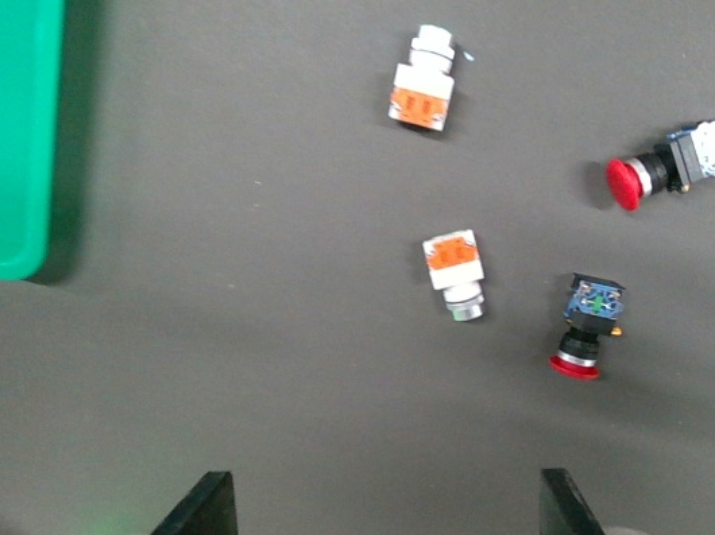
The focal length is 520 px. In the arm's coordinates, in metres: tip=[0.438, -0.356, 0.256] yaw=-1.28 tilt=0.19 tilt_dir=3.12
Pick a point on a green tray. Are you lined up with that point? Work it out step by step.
Green tray: at (23, 6)
Spot straight below the gripper: (428, 298)
Offset right in the image ≈ -0.280 m
Offset up in the image ≈ 0.216 m
Image right, in the arm's axes = (cos(yaw), sin(yaw)) = (cos(-1.28), sin(-1.28)) = (0.287, -0.958)
Image up, in the arm's axes = (-sin(yaw), cos(yaw)) = (0.958, 0.287)
Move = offset right × image right + offset up × image up = -0.280 × (0.287, -0.958) + 0.216 × (0.958, 0.287) = (0.127, 0.330) m
Target = tip + move = (0.438, -0.356) + (0.127, 0.330) = (0.565, -0.026) m
Distance to move = √(0.127² + 0.330²) = 0.354 m
Lined up (within 0.02 m)? 0.354 ≥ 0.02, so no
